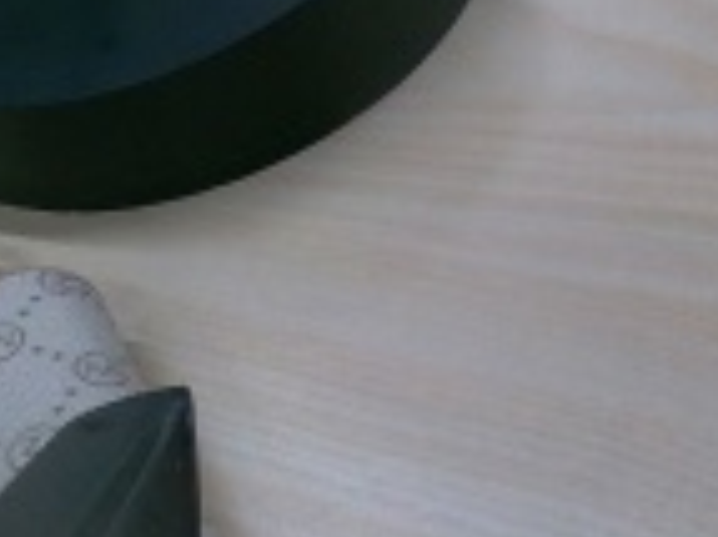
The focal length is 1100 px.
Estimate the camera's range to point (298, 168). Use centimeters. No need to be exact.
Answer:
~23 cm
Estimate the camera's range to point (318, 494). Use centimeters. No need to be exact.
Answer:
~18 cm
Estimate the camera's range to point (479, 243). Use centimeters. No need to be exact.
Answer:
~20 cm
